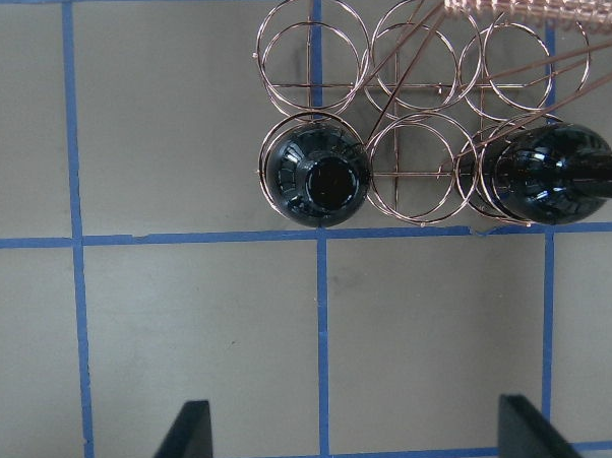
- true distance the surface at x=594, y=363 to the surface at x=201, y=113 (cm): 48.6
- depth reading for the surface at x=201, y=113 (cm): 47.0
- measured depth of the surface at x=440, y=225 (cm): 47.8
- depth of the surface at x=466, y=291 (cm): 48.4
- measured depth of the surface at x=578, y=380 (cm): 49.2
- range the surface at x=578, y=380 to the surface at x=440, y=225 (cm): 22.6
